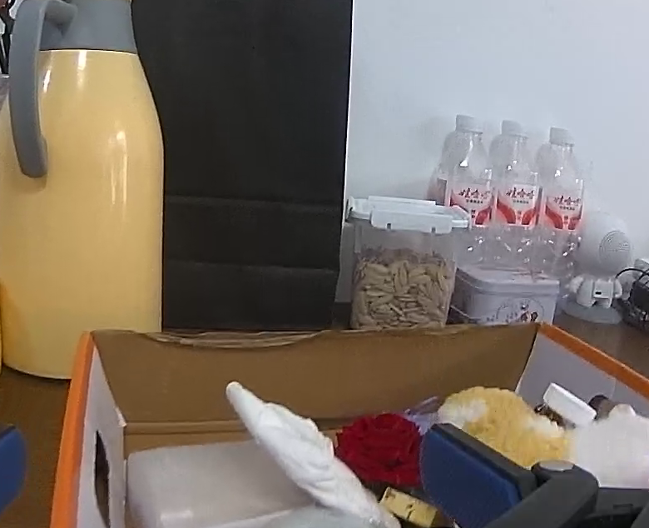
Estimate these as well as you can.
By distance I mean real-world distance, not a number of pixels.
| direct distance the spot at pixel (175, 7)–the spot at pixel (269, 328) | 32.2 cm. |
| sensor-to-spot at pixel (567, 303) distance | 76.1 cm. |
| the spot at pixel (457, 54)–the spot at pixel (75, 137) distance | 47.0 cm. |
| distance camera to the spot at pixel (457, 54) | 69.5 cm. |
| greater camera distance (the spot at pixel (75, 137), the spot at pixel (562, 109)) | The spot at pixel (562, 109). |
